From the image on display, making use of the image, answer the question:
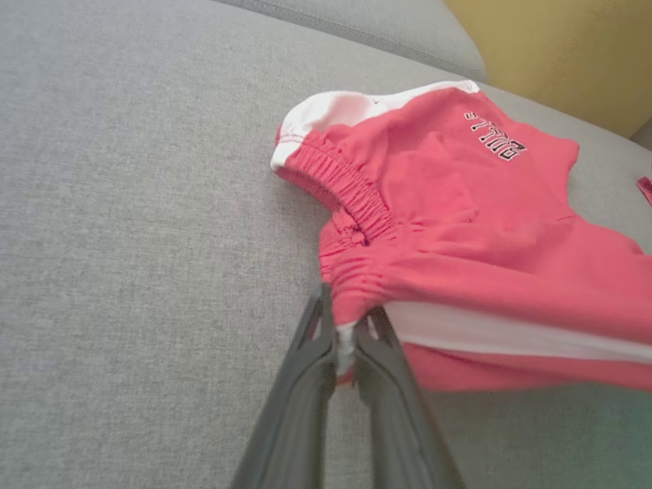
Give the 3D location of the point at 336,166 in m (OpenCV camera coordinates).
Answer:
(0.005, -0.039, 0.181)

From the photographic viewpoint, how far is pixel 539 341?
11.3 centimetres

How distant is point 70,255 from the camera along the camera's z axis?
15.9 centimetres

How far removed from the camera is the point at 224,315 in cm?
16.5

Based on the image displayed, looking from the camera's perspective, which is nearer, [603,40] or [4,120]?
[4,120]

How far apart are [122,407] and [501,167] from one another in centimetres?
28.5

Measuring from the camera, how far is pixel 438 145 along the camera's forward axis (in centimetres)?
24.3

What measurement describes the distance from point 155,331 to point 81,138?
0.384 feet

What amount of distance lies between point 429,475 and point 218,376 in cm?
11.7

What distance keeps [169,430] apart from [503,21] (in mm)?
860

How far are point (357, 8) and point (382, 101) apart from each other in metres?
0.419

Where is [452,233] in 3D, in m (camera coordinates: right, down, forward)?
(0.057, -0.005, 0.163)

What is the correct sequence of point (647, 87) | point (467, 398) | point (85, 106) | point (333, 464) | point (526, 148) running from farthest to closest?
point (647, 87)
point (526, 148)
point (85, 106)
point (467, 398)
point (333, 464)

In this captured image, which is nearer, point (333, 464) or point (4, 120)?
point (333, 464)

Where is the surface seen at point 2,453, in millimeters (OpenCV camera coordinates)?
(-109, 71, 118)

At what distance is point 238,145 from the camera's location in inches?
8.90

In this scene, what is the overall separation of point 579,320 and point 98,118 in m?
0.249

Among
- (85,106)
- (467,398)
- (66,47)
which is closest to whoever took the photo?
(467,398)

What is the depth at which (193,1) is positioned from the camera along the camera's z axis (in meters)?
0.356

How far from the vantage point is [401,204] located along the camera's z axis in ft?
0.620

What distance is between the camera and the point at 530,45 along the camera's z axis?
633 millimetres

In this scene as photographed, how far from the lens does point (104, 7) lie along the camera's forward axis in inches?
11.53

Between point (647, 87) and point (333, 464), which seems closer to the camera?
point (333, 464)
